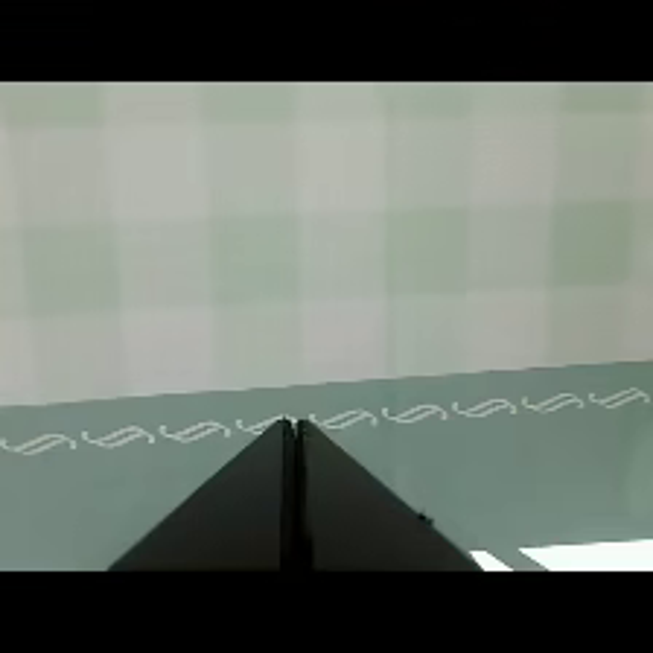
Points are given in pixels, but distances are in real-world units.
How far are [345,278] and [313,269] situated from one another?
0.015 metres

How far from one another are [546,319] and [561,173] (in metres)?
0.069

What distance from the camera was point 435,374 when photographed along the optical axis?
1.104 ft

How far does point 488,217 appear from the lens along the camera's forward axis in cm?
32.3

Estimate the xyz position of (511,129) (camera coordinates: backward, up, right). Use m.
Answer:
(-0.316, 0.094, 0.094)

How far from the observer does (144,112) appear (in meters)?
0.296

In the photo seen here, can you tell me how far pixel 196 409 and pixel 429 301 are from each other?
0.394 feet

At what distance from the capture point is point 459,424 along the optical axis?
13.52 inches

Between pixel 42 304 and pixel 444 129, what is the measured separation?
19.4 centimetres

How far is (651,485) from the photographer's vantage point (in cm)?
36.3

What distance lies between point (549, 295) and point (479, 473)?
9.4 centimetres

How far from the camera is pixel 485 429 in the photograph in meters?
0.346

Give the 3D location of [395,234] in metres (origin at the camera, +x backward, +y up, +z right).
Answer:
(-0.320, 0.047, 0.041)

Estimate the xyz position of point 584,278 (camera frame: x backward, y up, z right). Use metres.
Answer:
(-0.335, 0.029, 0.134)

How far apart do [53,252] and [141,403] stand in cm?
7.8

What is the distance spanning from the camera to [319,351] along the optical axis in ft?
1.073

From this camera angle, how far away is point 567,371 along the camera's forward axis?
344mm

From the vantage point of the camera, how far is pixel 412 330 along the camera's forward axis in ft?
1.084
